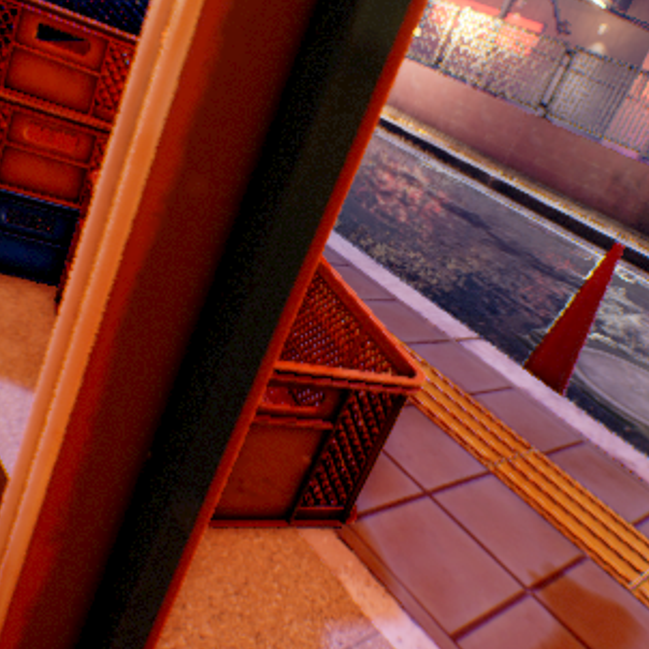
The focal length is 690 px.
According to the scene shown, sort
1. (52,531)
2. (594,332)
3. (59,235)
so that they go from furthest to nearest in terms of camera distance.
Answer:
(594,332)
(59,235)
(52,531)

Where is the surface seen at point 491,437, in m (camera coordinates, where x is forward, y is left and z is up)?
(2.33, -0.56, -0.37)

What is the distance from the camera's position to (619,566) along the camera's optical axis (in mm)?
1940

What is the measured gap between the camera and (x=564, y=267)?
684 centimetres

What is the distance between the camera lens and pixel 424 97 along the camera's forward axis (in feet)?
43.5

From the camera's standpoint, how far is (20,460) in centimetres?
75

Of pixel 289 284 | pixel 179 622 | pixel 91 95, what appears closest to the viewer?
pixel 289 284

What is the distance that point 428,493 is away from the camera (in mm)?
1897

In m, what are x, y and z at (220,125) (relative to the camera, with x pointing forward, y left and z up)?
(0.60, 0.09, 0.18)

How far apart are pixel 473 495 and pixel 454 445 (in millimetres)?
235

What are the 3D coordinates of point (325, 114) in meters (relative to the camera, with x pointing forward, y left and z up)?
(0.60, 0.00, 0.19)

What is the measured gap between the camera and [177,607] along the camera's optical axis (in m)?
1.27

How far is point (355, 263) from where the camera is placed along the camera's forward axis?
3490 millimetres

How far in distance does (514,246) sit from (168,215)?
21.6 ft

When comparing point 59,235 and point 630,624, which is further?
point 59,235

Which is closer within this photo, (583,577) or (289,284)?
(289,284)

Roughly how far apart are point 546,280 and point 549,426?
3.62 metres

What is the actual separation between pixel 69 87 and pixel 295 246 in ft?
4.82

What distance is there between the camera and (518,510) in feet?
6.56

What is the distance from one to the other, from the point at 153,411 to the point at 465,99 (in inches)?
510

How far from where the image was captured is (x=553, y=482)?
2.21 metres

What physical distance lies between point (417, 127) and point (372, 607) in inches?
469

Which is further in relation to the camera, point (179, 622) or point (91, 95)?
point (91, 95)
